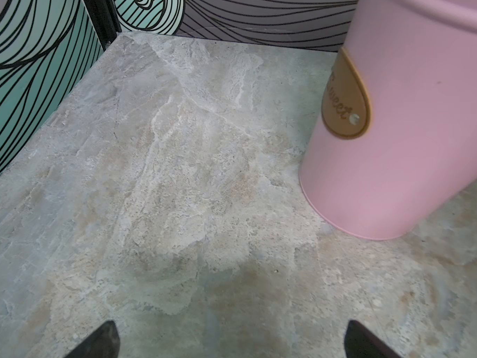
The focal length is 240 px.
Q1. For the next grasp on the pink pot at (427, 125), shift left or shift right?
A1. Right.

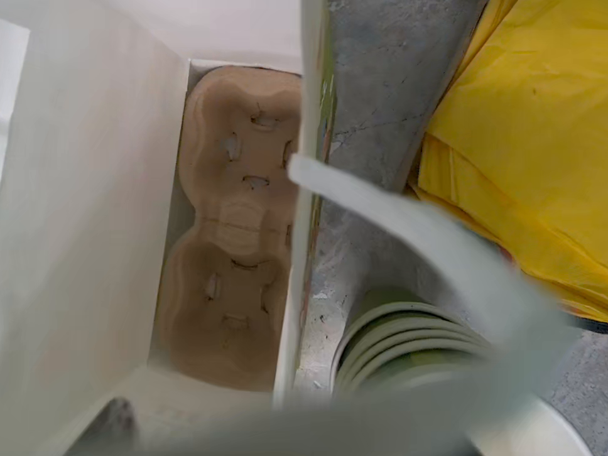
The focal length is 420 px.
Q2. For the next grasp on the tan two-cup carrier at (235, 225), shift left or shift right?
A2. Left.

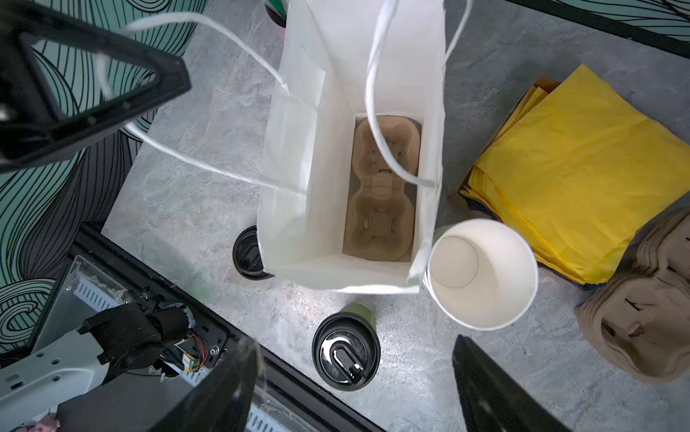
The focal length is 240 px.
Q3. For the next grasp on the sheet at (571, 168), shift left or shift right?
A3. Right.

